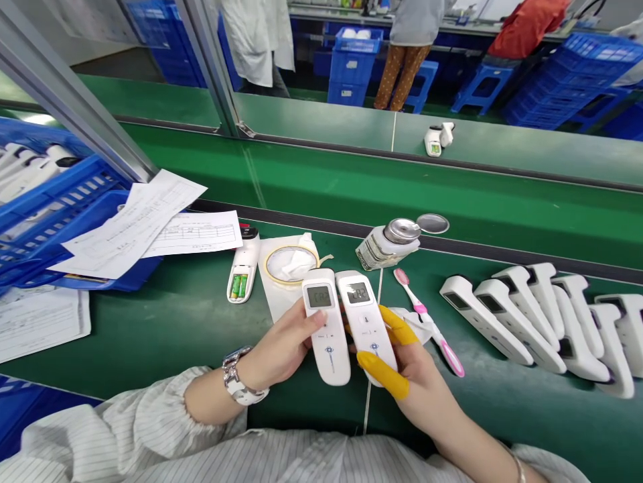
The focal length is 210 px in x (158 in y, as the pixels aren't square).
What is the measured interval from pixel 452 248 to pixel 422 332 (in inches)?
7.54

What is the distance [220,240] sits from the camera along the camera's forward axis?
0.315 m

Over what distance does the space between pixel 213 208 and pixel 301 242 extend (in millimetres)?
204

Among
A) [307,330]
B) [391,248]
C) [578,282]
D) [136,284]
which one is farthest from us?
[578,282]

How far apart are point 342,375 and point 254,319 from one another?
144 millimetres

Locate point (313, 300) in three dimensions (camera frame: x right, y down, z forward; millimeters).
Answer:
(-9, 85, 227)

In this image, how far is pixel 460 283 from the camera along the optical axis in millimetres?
314

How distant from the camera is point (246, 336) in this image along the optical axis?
0.276m

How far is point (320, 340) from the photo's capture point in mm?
216

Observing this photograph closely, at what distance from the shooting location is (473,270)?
14.29 inches

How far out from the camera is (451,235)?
418mm

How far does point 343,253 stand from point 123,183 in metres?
0.437

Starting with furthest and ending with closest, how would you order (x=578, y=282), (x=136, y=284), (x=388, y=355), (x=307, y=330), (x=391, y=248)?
(x=578, y=282) > (x=136, y=284) > (x=391, y=248) > (x=388, y=355) > (x=307, y=330)

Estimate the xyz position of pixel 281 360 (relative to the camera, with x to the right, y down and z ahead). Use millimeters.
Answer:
(-36, 142, 186)

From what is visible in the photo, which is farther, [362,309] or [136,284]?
[136,284]

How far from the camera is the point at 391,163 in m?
0.547

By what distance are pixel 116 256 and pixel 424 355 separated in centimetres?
39.8

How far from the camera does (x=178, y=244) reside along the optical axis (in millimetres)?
293

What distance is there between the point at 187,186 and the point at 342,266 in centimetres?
30.7

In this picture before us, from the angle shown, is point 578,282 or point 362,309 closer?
point 362,309

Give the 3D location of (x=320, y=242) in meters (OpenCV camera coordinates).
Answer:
(-0.002, 0.002, 0.376)

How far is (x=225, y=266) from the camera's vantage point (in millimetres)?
342
